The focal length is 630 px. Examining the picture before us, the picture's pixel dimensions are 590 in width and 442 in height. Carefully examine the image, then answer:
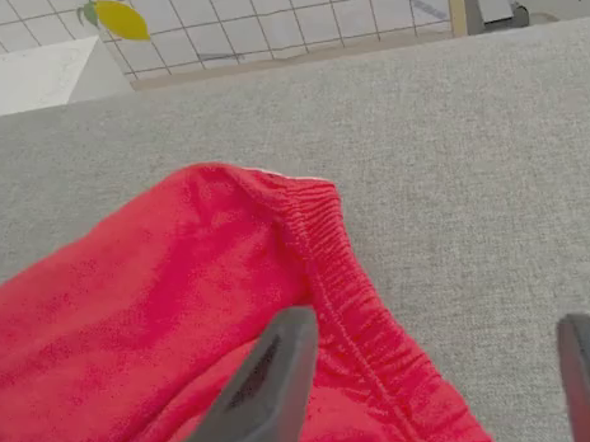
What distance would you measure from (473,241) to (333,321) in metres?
0.063

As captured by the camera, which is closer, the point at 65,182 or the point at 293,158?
the point at 293,158

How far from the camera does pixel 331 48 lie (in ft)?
2.839

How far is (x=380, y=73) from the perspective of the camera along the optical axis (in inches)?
12.38

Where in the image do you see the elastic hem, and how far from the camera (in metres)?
[380, 354], 0.174 metres

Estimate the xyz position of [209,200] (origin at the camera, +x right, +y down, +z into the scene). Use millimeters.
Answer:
(-28, -7, 223)

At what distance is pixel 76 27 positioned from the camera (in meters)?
0.896

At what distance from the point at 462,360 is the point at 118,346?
0.335 feet

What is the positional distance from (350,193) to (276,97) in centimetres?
9.2

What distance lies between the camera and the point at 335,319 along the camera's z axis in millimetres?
187

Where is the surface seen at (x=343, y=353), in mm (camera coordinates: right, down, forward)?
(14, 38, 179)

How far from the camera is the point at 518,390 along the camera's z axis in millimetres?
173

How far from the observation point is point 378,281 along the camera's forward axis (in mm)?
215

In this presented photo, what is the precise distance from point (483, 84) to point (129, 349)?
0.189 meters

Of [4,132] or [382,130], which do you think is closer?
[382,130]

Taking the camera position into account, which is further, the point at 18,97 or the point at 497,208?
the point at 18,97

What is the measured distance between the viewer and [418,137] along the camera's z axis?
0.264m

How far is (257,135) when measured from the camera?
29.7cm
